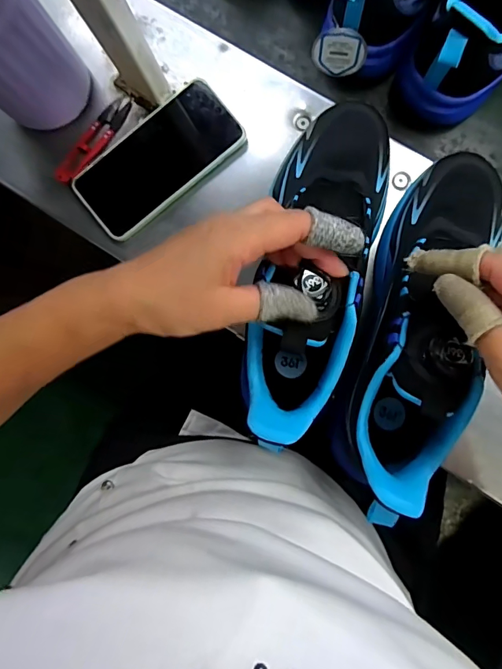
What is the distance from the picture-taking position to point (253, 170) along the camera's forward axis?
1.366ft

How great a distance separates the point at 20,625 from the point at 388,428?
0.27m

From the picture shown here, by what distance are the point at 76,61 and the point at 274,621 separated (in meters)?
0.45

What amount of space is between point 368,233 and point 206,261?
0.450 feet

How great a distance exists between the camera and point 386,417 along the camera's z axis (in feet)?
1.15

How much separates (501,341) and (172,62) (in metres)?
0.40

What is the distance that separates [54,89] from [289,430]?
356 millimetres

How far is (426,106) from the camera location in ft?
1.23

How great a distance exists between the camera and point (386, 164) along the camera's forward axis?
1.091 ft

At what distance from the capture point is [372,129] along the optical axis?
32.9 cm

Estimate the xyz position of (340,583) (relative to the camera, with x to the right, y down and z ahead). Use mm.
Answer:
(43, 119, 213)

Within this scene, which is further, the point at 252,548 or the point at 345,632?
the point at 252,548

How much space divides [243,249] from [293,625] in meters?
0.17

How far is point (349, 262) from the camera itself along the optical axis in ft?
0.95

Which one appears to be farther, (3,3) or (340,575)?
(3,3)

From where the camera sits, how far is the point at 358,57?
36.5 centimetres

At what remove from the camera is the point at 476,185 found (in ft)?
1.05

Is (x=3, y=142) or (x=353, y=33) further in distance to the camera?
(x=3, y=142)

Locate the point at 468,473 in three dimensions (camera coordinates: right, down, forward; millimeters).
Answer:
(196, 124, 383)

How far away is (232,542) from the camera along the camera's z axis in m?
0.22

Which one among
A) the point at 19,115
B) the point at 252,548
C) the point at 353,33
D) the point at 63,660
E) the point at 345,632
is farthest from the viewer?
the point at 19,115

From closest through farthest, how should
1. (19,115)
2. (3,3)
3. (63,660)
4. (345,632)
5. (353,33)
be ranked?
(63,660) < (345,632) < (3,3) < (353,33) < (19,115)

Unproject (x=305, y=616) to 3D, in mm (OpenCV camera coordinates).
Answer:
(24, 119, 191)
